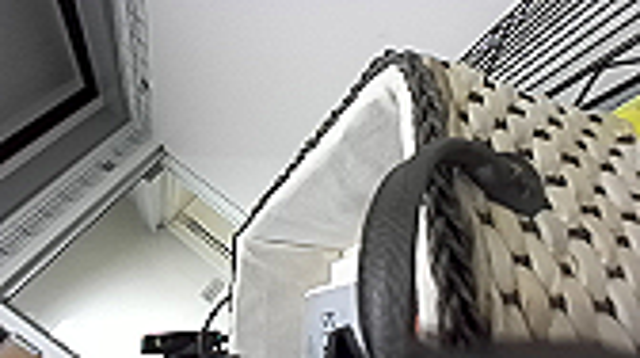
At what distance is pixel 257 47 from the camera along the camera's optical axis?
2.561 ft

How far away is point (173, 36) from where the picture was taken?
0.921 metres

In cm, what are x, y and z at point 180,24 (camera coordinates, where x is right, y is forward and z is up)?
(-34.3, 87.4, 41.5)

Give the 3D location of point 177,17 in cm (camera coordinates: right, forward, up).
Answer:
(-34.9, 86.5, 43.1)

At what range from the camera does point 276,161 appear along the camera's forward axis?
1.040 m

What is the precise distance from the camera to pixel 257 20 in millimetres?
731

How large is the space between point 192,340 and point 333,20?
60.8 centimetres

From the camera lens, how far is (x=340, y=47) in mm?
660

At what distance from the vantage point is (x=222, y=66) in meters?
0.886

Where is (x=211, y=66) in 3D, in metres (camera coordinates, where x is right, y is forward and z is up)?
(-0.273, 0.912, 0.317)

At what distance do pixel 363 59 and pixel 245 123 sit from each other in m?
0.460

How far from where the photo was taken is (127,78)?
119.7cm

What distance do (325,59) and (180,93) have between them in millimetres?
593

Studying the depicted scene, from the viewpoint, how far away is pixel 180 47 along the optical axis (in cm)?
93.4

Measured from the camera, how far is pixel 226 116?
1.023m
